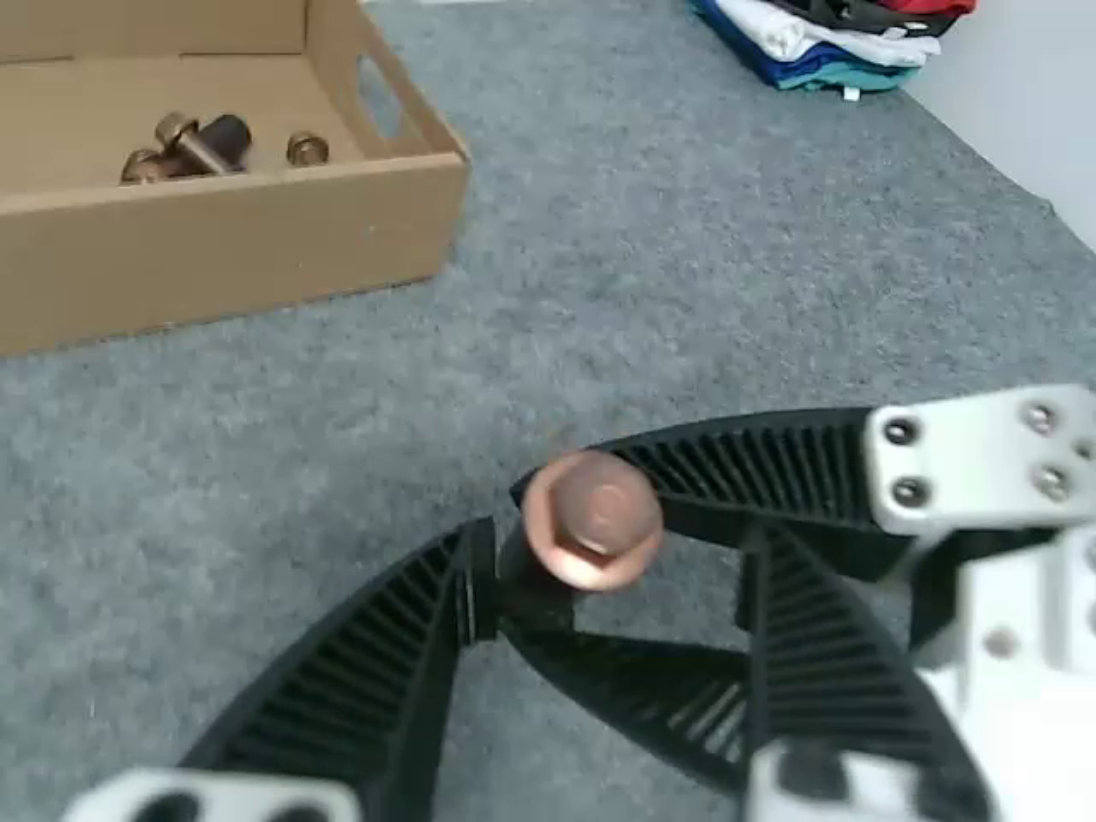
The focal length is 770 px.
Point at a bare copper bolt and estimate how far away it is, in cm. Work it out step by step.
Pixel: (305, 149)
Endpoints: (286, 149), (329, 149)
Size in pixels = 329 - 286 = 43 px
Real size ≈ 2.0 cm
Distance from the camera = focal length * real size / size in pixels = 770 * 2.0 / 43 = 35.8 cm
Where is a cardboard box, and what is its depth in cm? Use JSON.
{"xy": [105, 257], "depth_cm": 26.8}
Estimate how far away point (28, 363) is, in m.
0.28
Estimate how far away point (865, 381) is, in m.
0.41
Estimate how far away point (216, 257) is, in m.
0.29
